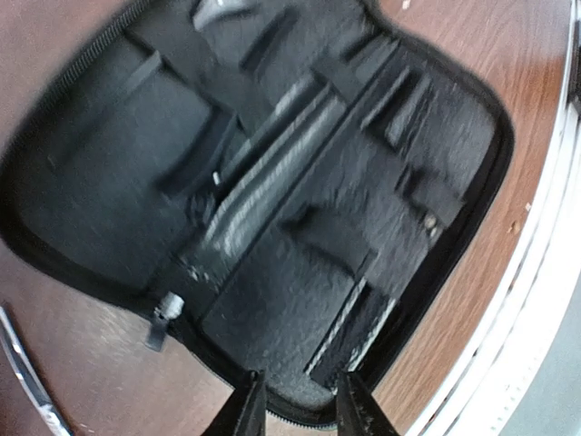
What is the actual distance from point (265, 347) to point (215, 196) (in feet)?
0.242

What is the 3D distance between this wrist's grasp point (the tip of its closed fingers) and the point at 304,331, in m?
0.046

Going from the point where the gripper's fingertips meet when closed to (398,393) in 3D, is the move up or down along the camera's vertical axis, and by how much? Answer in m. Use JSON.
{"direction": "down", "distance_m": 0.058}

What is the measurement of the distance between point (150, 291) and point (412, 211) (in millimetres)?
138

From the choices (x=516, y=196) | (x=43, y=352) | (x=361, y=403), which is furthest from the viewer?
(x=516, y=196)

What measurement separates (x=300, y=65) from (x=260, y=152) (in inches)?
2.03

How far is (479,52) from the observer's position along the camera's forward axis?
0.188 metres

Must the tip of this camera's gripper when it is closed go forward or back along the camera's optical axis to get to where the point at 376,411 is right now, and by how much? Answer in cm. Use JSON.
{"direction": "back", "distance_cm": 2.7}

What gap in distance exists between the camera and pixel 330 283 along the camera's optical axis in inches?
5.60

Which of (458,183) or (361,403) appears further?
(458,183)

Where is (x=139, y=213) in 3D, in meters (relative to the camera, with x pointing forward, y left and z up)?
(0.126, 0.072, 0.006)

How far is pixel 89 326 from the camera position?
128mm

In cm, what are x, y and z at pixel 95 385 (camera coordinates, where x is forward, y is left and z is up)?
(12.8, 11.2, -8.8)

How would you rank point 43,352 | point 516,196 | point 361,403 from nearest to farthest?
point 361,403 < point 43,352 < point 516,196

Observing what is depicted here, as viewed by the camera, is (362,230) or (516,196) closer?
(362,230)

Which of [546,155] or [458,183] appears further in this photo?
[546,155]

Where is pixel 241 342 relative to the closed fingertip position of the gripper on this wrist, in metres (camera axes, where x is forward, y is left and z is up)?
(0.043, 0.028, -0.002)

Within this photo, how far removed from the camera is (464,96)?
0.547 feet

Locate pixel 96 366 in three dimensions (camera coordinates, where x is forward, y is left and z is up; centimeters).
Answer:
(12.9, 10.9, -7.5)

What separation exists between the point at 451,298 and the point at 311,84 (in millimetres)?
158

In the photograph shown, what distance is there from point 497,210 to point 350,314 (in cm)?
14.2

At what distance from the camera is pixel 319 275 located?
14.2cm

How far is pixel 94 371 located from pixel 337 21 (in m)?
0.238

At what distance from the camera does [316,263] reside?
0.143 meters

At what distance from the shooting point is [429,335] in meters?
0.180

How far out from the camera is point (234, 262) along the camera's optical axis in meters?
0.139

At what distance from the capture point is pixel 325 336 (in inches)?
5.49
